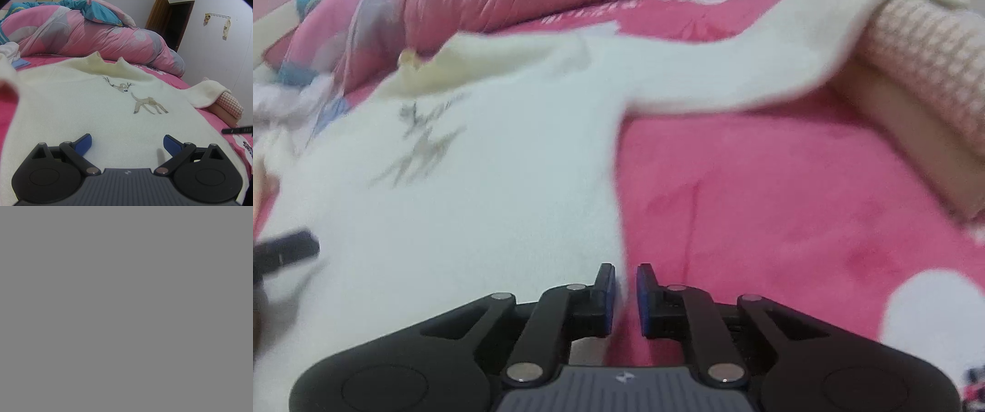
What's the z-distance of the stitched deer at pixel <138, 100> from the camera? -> 10.9 inches
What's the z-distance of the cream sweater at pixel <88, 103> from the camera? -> 8.3 inches
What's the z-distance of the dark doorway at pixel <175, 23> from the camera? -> 70.2 inches
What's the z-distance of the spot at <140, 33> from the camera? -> 24.2 inches
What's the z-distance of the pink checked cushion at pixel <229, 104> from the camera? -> 15.1 inches
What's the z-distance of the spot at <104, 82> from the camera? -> 11.8 inches
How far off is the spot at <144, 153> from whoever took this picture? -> 5.9 inches
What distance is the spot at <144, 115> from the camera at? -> 8.8 inches
